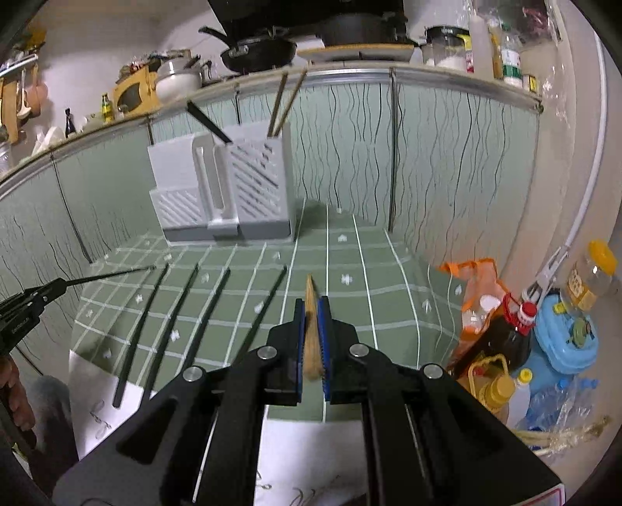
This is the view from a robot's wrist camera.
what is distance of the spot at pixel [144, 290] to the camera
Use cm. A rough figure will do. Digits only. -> 29
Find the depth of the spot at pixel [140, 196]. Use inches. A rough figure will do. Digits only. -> 31
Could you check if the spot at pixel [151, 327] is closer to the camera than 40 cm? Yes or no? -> Yes.
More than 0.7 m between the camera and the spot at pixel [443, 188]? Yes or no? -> No.
